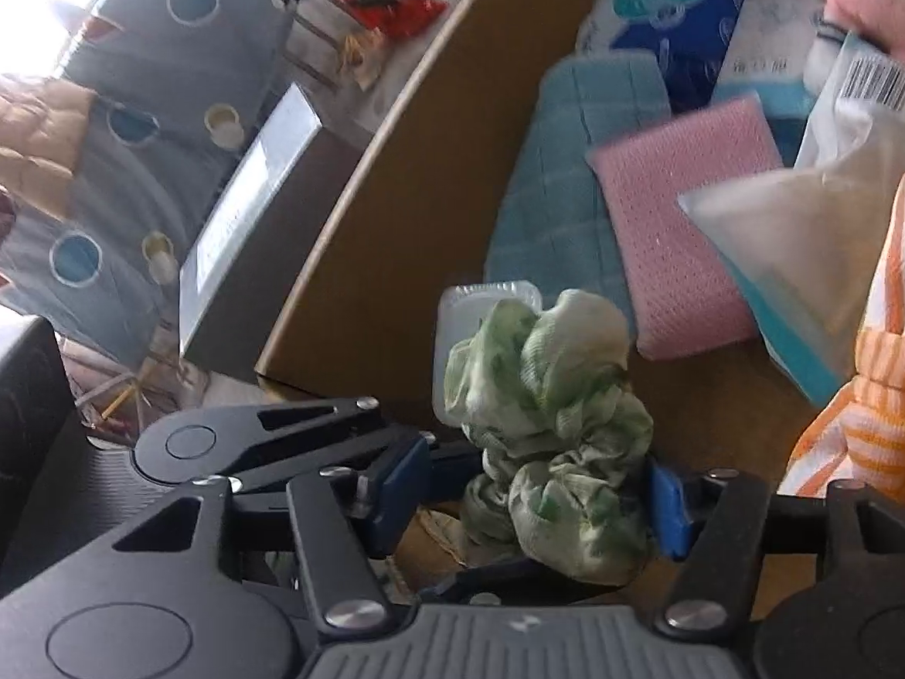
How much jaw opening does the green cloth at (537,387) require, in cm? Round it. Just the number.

4

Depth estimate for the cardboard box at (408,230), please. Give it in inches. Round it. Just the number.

12

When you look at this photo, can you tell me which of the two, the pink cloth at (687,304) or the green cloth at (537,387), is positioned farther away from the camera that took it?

pink cloth

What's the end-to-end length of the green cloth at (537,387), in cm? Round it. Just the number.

6

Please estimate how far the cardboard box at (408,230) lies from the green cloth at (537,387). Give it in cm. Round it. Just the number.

19

